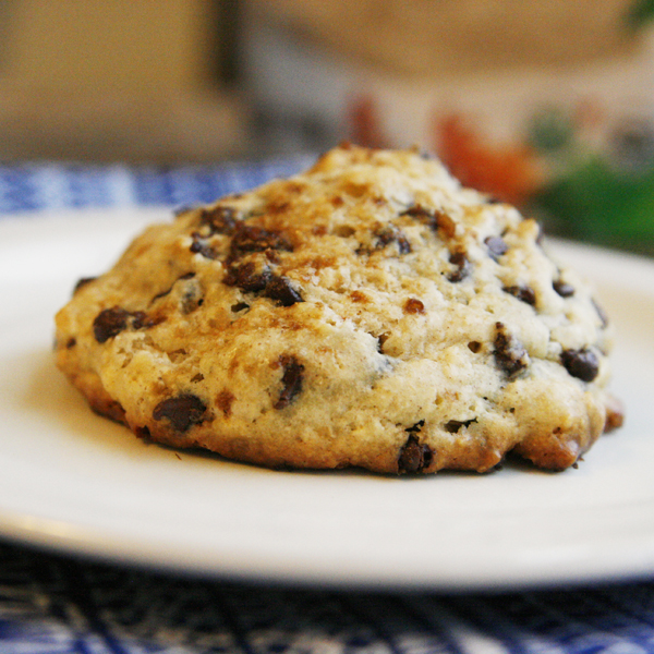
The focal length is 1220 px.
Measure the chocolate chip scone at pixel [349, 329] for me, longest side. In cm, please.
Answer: 8.1 centimetres
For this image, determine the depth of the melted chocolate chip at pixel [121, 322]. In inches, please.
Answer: 7.3 inches
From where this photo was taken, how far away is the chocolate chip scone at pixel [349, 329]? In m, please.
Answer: 0.172 metres
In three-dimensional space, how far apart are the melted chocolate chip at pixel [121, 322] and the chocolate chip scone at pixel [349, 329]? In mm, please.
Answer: 36 millimetres
